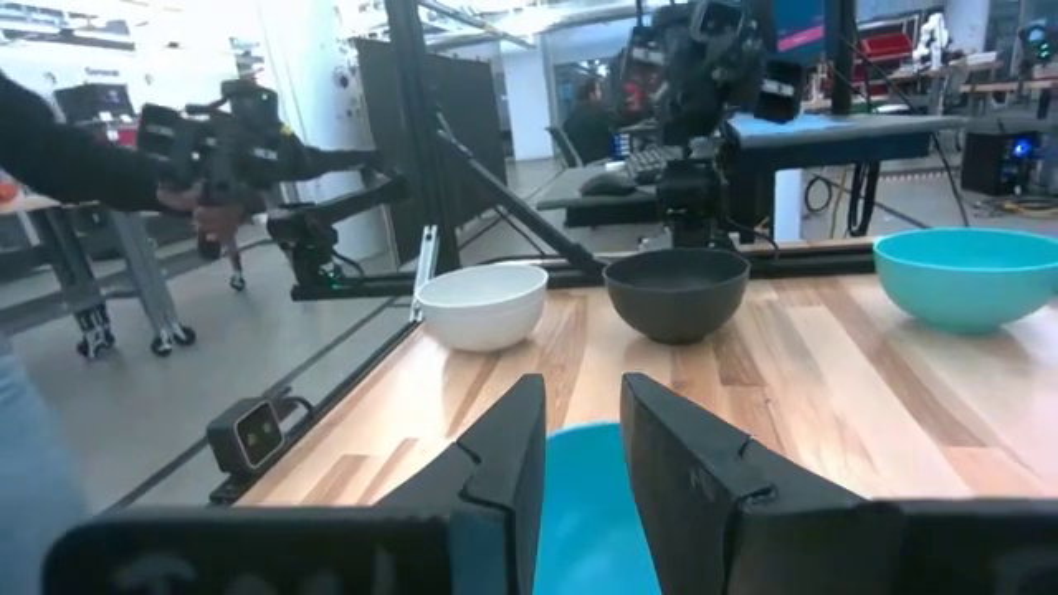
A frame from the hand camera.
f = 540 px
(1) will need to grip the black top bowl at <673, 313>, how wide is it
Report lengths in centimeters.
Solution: 12.6 centimeters or so.
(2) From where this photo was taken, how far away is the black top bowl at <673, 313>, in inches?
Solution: 20.3 inches, roughly.
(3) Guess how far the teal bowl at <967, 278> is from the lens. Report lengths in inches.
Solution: Close to 18.0 inches.
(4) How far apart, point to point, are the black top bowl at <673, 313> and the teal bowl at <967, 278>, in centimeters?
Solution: About 24.8 centimeters.
